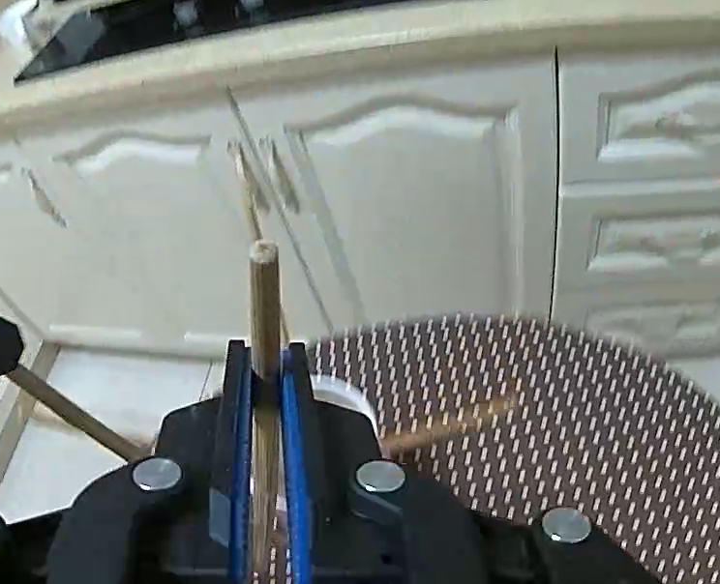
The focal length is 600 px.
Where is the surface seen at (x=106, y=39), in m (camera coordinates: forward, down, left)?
(0.806, -0.392, 0.388)

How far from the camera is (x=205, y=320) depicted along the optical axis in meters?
1.18

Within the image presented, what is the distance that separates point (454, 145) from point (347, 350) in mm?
362

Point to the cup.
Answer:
(344, 392)

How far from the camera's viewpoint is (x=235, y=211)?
894mm

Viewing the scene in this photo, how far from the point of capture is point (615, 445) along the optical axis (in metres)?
0.39

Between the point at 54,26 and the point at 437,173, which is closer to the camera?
the point at 437,173

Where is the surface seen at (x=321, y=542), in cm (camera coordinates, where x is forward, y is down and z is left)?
(7.8, 3.5, 0.4)

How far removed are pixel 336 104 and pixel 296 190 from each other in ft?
0.56

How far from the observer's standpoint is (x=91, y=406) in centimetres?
133.7

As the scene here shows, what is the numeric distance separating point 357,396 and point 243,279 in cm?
73.3

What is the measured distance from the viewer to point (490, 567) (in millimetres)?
75

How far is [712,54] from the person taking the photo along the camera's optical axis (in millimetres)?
568

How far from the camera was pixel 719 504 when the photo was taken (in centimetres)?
34.1

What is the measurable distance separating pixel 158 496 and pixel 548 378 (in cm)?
39.9

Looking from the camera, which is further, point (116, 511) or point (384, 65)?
point (384, 65)

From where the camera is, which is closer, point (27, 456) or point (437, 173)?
point (437, 173)

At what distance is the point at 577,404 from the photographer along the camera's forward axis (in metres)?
0.42
